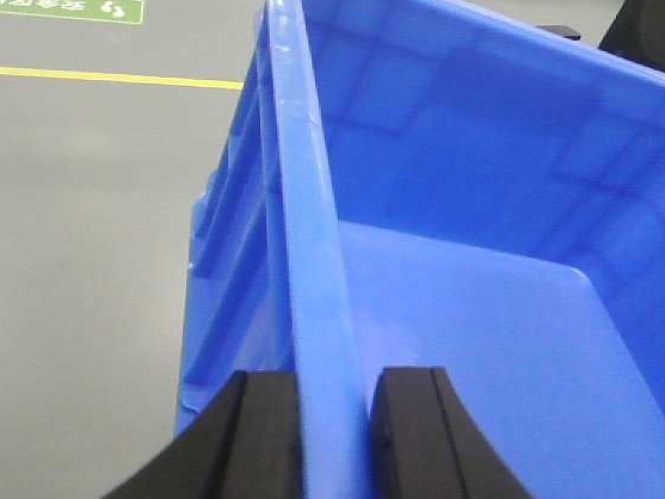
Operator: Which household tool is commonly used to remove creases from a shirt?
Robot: A clothes iron
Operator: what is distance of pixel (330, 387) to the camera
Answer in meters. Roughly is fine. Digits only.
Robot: 0.11
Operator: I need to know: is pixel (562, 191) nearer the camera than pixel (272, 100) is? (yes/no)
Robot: No.
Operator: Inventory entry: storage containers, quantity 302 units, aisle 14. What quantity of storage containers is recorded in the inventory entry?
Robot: 302 units
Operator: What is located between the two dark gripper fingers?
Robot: The upright edge of a blue plastic container is between the two dark fingers.
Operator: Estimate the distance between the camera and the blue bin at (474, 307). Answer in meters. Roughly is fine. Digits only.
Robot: 0.41
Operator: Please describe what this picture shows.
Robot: The picture shows a close view of a blue plastic container on a plain grey surface, with two dark gripper fingers at the bottom straddling one of its walls and a yellow line and part of a green label in the background.
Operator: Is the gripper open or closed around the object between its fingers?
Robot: The gripper appears nearly closed, with its dark fingers on either side of the container's wall.
